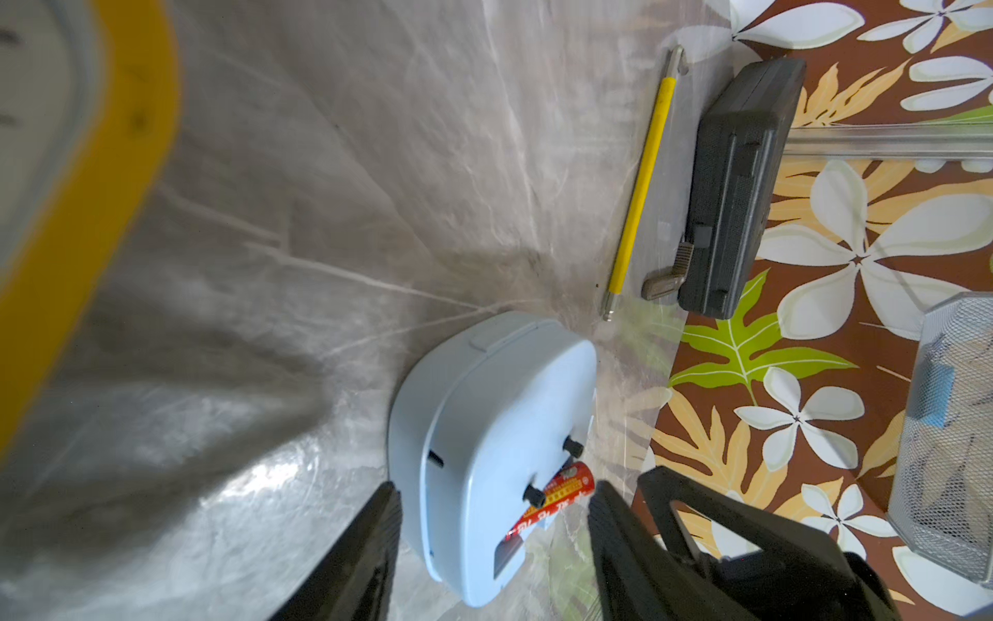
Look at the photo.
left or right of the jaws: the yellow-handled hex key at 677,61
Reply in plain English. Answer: Horizontally, the yellow-handled hex key at 677,61 is offset from the gripper to the right.
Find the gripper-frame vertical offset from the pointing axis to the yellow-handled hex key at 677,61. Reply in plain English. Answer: The gripper's vertical error to the yellow-handled hex key at 677,61, expressed in its own frame, is 12.1 centimeters up.
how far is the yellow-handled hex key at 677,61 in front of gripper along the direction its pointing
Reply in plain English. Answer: In the pointing direction, the distance still to close between the jaws and the yellow-handled hex key at 677,61 is 22.1 centimeters.
